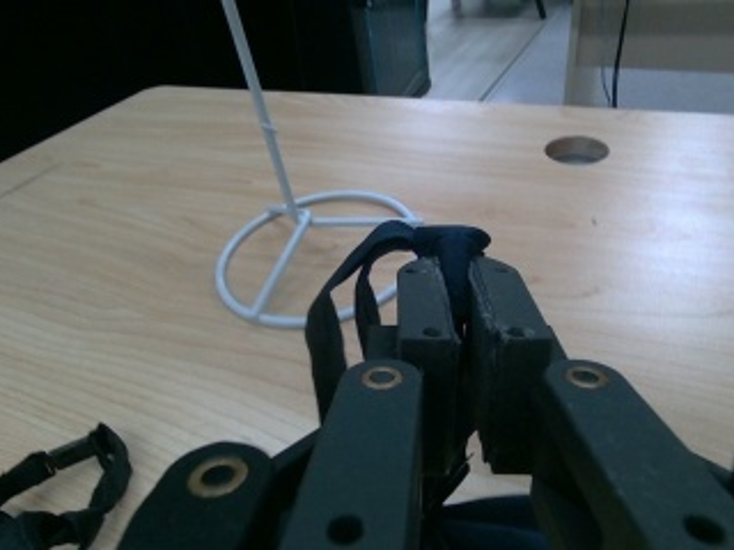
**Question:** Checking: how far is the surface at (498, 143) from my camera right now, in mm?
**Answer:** 410 mm

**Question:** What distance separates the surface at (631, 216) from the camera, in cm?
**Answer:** 30.7 cm

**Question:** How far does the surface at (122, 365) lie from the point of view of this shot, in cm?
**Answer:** 28.5 cm

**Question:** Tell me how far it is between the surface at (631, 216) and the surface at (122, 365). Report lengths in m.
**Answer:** 0.317 m

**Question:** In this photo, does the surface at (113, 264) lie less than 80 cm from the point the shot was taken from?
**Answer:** Yes

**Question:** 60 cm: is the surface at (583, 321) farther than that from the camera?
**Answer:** No

